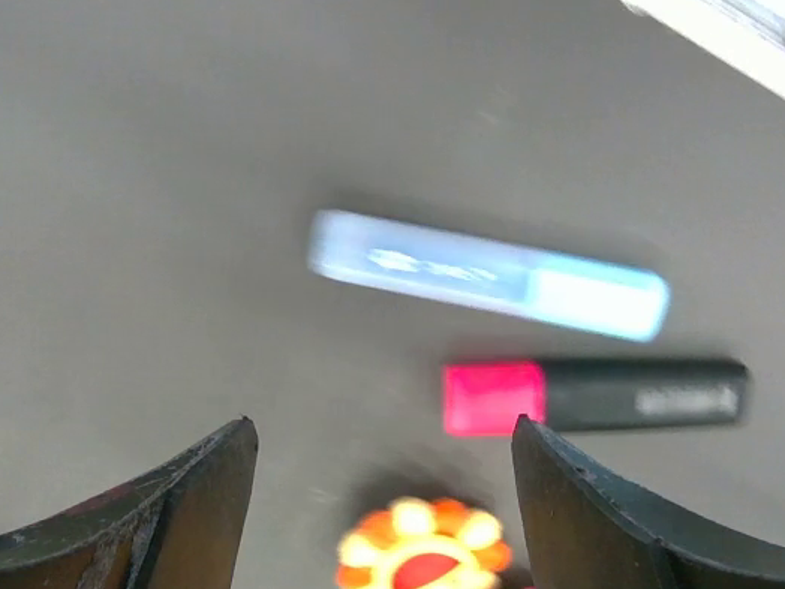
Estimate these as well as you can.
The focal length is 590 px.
Can you estimate how wide the pink cap actually is?
Answer: 0.04m
How far does the camera sit from the pink cap?
Answer: 0.21m
